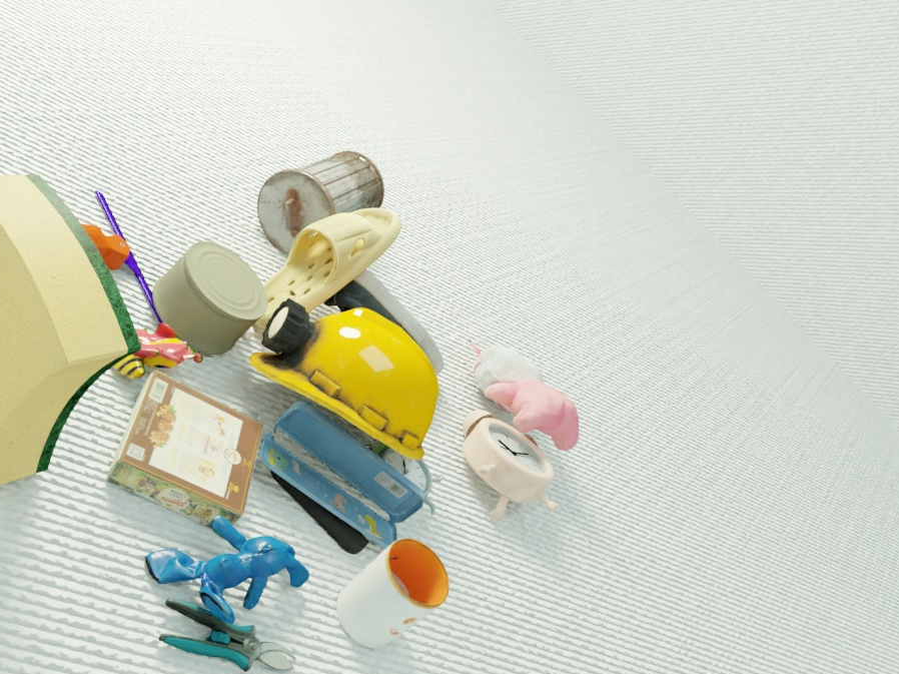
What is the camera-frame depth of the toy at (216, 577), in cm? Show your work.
Edges: (145, 559), (308, 577)
Actual size across the line of sight ~ 16.8 cm
Size in pixels = sqrt((308 - 145)**2 + (577 - 559)**2) = 164 px
Focal length ~ 920 px
Distance = focal length * actual size / size in pixels = 920 * 16.8 / 164 = 94.2 cm
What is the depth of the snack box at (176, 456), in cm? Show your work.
Edges: (128, 424), (251, 478)
Actual size across the line of sight ~ 14.8 cm
Size in pixels = sqrt((251 - 128)**2 + (478 - 424)**2) = 134 px
Distance = focal length * actual size / size in pixels = 920 * 14.8 / 134 = 101.6 cm
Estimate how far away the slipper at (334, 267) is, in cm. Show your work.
Edges: (255, 328), (397, 214)
Actual size across the line of sight ~ 25.0 cm
Size in pixels = sqrt((397 - 255)**2 + (328 - 214)**2) = 182 px
Distance = focal length * actual size / size in pixels = 920 * 25.0 / 182 = 126.4 cm
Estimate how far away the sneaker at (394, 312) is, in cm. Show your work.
Edges: (330, 298), (442, 368)
Actual size across the line of sight ~ 19.3 cm
Size in pixels = sqrt((442 - 330)**2 + (368 - 298)**2) = 132 px
Distance = focal length * actual size / size in pixels = 920 * 19.3 / 132 = 134.5 cm
